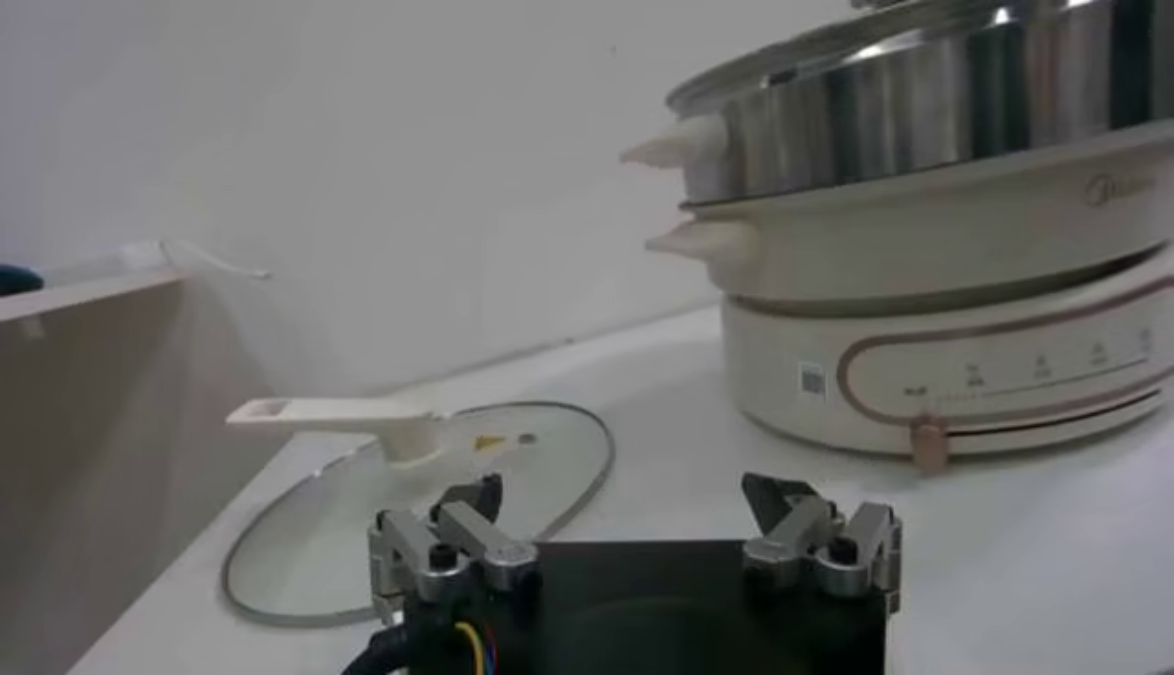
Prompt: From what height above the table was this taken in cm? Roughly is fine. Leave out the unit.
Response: 19

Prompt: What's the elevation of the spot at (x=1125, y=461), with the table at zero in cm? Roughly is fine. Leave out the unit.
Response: 0

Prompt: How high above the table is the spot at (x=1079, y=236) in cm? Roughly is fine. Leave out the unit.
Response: 11

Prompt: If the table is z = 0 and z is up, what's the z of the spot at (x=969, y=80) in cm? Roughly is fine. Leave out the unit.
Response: 19

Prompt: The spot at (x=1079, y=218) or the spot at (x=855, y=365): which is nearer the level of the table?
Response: spot at (x=855, y=365)

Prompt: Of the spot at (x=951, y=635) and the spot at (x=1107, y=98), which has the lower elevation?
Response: spot at (x=951, y=635)

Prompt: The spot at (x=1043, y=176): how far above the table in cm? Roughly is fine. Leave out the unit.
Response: 14

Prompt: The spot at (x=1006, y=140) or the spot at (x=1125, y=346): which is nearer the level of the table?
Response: spot at (x=1125, y=346)

